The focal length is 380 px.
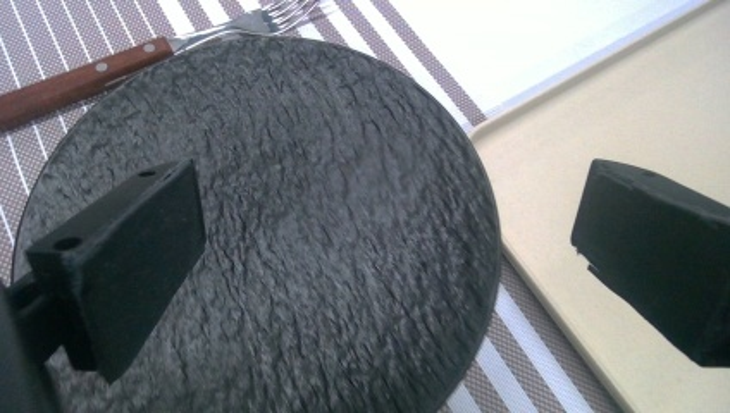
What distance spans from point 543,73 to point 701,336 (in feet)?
0.716

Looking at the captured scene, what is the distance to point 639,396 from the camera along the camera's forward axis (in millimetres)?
174

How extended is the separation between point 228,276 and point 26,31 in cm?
19.6

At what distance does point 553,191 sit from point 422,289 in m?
0.101

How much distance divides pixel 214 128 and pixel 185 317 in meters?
0.094

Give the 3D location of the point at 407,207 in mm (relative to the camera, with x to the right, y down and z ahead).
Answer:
(21, 0, 187)

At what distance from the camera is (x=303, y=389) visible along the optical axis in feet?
0.504

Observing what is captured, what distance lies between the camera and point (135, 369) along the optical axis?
14.9cm

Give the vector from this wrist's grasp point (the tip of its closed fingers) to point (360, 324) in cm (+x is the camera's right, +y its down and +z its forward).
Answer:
(-0.7, 5.7, 5.9)

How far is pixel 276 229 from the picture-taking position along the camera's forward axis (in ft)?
0.597

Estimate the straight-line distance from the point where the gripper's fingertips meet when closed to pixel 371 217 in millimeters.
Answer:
79

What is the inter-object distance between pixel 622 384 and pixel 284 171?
19.3 cm

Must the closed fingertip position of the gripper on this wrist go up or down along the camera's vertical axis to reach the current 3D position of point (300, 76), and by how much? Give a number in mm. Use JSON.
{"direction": "up", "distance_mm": 66}

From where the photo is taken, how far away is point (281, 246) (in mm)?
179

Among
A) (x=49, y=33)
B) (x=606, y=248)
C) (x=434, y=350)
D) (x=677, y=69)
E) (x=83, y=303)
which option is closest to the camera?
(x=83, y=303)

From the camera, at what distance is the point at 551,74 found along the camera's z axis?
0.244 metres

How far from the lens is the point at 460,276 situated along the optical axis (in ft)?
0.562

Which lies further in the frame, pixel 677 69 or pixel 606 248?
pixel 677 69

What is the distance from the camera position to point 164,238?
0.240ft

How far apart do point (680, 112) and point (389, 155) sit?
7.91 inches

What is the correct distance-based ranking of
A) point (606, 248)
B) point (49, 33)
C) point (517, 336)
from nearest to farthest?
point (606, 248), point (517, 336), point (49, 33)

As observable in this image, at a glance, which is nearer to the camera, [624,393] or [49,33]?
[624,393]

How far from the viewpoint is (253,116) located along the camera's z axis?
19.7 cm

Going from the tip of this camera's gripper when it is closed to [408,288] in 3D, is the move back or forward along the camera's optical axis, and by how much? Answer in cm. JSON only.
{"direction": "forward", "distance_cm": 6.4}

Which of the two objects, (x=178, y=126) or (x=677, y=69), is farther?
(x=677, y=69)

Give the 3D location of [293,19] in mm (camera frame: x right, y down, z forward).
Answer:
(-46, -120, 238)

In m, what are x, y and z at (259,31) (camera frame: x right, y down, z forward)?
(-0.066, -0.109, 0.231)
